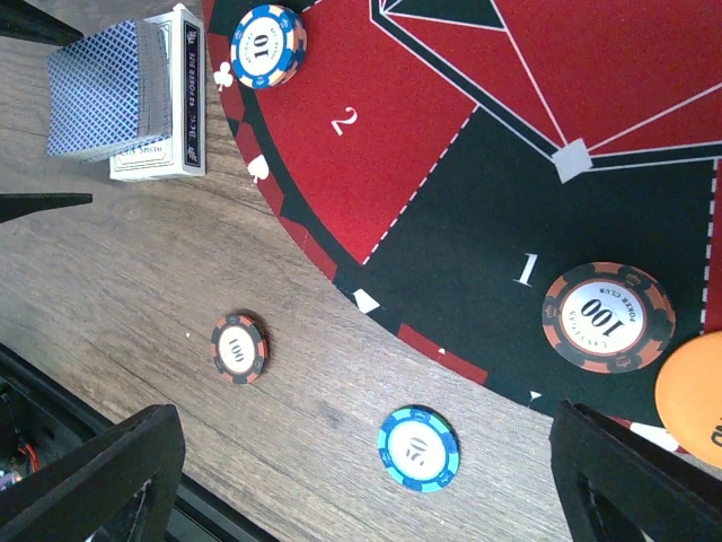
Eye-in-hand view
Operator: Please compute the straight-line distance between the orange chip at (694, 390) and the red chip at (239, 347). [centimetres]
Robot: 20.8
Operator: Can you tell how far the red chip at (239, 347) is from the camera in centimetres?
Robot: 24.8
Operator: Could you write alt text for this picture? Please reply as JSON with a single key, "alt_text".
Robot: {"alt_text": "Overhead view of poker chips, playing cards and a red and black game mat on a wood-grain surface, with dark gripper parts at the edges."}
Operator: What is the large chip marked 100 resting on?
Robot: It is resting on the black section of the game mat, next to the white number 1.
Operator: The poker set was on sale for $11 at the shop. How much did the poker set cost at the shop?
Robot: The poker set cost $11.
Operator: Need depth of the spot at pixel (531, 166) from the camera. [centimetres]
Robot: 17.7
Operator: How far is the orange chip at (694, 390) from where the picture was taken in centimetres?
Robot: 15.3
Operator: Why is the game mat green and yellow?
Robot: The mat is actually mainly red and black, not green and yellow.
